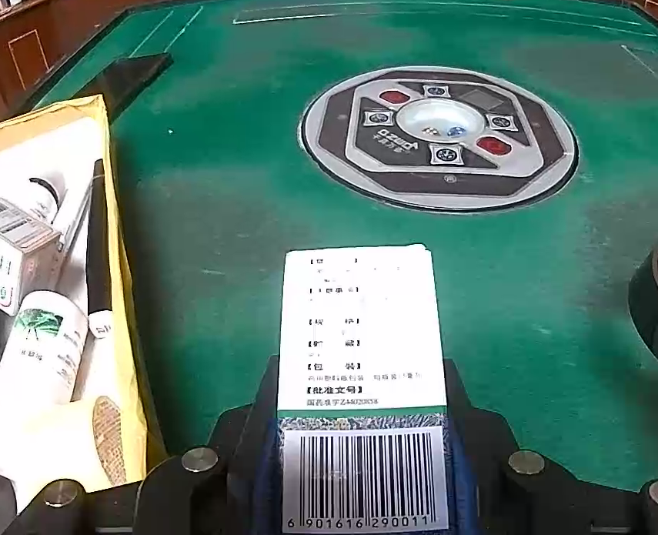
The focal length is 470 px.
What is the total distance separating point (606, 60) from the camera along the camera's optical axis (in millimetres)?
398

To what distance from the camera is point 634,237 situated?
0.227 metres

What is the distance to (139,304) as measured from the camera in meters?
0.220

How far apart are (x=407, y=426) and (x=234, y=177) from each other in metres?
0.224

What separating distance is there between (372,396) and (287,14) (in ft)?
1.747

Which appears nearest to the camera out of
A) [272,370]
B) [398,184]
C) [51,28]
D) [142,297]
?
[272,370]

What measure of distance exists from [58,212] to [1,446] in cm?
15.5

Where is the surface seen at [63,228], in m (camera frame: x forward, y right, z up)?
(0.242, -0.154, 0.021)

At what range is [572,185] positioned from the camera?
0.261 meters

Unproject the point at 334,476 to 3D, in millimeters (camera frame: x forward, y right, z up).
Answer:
(88, 1, -42)

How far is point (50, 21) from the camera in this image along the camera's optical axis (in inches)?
44.61

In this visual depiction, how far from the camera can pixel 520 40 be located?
42.8 cm

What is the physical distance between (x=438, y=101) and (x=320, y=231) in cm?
16.3

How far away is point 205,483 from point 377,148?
0.254 metres

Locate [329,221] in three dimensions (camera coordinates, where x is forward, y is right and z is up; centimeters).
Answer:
(25.1, 0.0, 2.4)

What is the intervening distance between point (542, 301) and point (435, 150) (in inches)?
5.09

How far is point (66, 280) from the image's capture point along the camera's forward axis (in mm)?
225

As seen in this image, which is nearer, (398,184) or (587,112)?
(398,184)

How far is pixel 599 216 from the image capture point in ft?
0.789

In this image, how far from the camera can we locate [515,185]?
263 mm

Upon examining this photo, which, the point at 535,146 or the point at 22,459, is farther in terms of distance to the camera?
the point at 535,146

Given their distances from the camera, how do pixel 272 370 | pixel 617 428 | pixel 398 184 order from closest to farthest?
pixel 272 370 → pixel 617 428 → pixel 398 184

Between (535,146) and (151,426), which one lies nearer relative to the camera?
(151,426)
